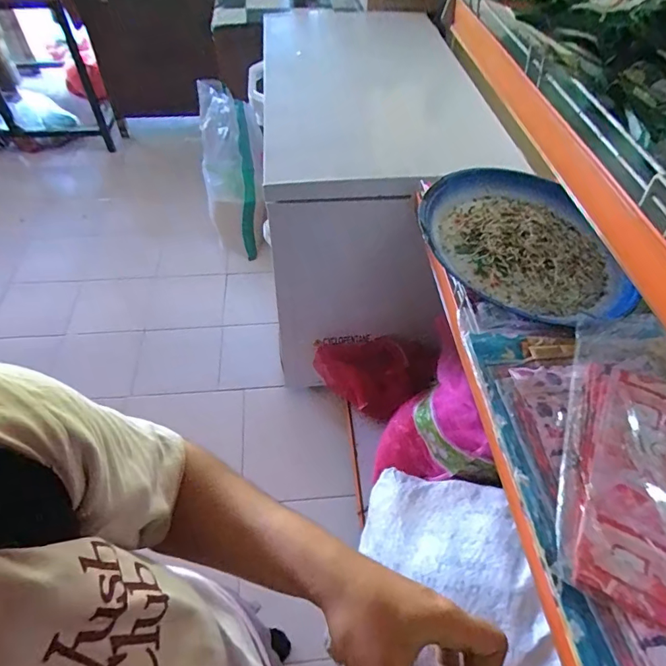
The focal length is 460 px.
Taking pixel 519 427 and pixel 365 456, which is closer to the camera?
pixel 519 427

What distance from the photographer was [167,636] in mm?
250

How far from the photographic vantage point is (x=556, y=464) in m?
0.54

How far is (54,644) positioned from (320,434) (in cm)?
135.9

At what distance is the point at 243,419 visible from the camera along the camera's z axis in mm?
1639

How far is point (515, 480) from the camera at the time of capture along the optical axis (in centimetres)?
53.4

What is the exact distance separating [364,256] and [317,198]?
0.23m

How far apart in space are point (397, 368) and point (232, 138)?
1.11 metres

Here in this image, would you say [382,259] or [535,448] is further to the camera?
[382,259]

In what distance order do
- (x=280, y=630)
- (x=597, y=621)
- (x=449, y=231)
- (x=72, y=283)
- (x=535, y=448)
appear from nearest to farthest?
1. (x=597, y=621)
2. (x=535, y=448)
3. (x=449, y=231)
4. (x=280, y=630)
5. (x=72, y=283)

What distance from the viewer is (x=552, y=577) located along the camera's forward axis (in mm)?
468

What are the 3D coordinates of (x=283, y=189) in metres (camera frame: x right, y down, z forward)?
(-0.104, -0.305, 0.969)

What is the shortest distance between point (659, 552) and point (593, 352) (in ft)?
0.85

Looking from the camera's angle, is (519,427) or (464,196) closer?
(519,427)

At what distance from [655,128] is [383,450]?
0.95m

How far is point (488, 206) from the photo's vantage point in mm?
860

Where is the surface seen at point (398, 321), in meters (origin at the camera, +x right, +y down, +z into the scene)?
(0.187, -0.033, 1.297)

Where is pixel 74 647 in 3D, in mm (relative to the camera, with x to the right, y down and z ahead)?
(-117, 143, 207)

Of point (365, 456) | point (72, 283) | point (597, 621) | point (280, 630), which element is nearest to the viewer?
point (597, 621)

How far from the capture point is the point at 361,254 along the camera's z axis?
1173 millimetres

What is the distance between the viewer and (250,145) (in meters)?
1.69

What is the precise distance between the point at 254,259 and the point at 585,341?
4.967 ft

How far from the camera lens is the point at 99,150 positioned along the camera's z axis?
2.34m
